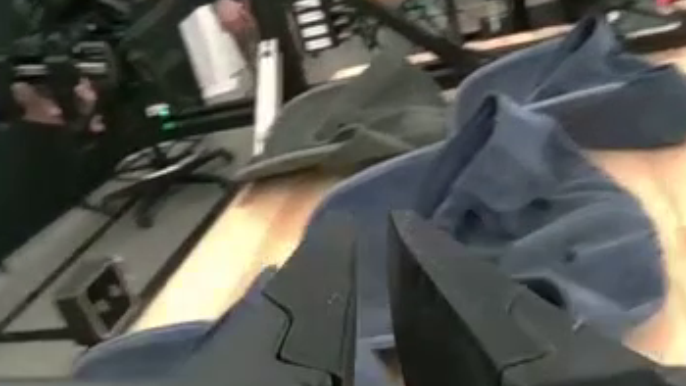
Say how far the spot at pixel (618, 124) is from the spot at pixel (626, 243). (Unit: centimeters)
Answer: 16.7
Which is nearer to the camera, would you say: the spot at pixel (579, 214) or the spot at pixel (538, 75)?
Answer: spot at pixel (579, 214)
Tell me if the spot at pixel (46, 153) is nearer to the camera than 600 cm.
Answer: yes
Estimate how far the spot at pixel (46, 153) lies from the spot at pixel (469, 365) in the physical scene. (Unit: centimeters)
Answer: 328.2
Does the spot at pixel (48, 341) appear deeper in the image than the spot at pixel (618, 124)?
Answer: yes
distance from camera to the spot at pixel (469, 365) in centimeters?
Answer: 7.0
